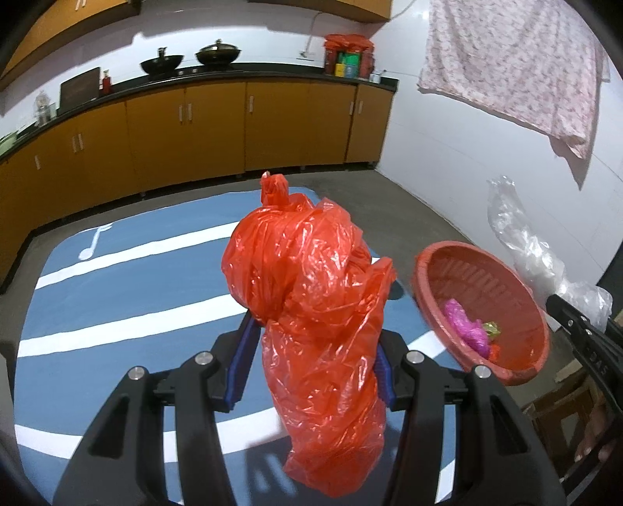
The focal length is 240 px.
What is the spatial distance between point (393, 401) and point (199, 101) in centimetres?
154.9

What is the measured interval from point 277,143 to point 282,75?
1.585 ft

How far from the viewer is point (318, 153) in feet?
5.498

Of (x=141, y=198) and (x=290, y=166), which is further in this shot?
(x=290, y=166)

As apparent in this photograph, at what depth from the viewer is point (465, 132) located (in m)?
1.128

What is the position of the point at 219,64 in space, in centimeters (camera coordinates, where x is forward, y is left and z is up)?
(113.3, 61.0, 126.6)

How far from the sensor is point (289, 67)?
1558 mm

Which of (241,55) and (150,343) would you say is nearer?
(150,343)

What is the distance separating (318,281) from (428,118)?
180.6 cm

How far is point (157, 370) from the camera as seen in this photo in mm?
170

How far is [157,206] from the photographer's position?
1250 millimetres

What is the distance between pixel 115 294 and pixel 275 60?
2084mm

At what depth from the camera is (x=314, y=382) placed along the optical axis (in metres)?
0.082

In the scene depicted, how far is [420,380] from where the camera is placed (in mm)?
62

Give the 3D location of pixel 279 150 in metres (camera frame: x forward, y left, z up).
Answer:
(1.536, 0.215, 0.722)

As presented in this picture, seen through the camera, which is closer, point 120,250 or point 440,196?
point 120,250

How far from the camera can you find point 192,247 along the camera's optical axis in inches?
11.81

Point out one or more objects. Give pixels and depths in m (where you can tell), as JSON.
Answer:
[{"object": "crumpled red plastic bag", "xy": [312, 296], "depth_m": 0.084}, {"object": "red basket", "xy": [432, 272]}, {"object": "pink wrapper", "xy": [465, 323], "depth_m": 0.330}, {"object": "hanging floral cloth", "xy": [513, 65]}]
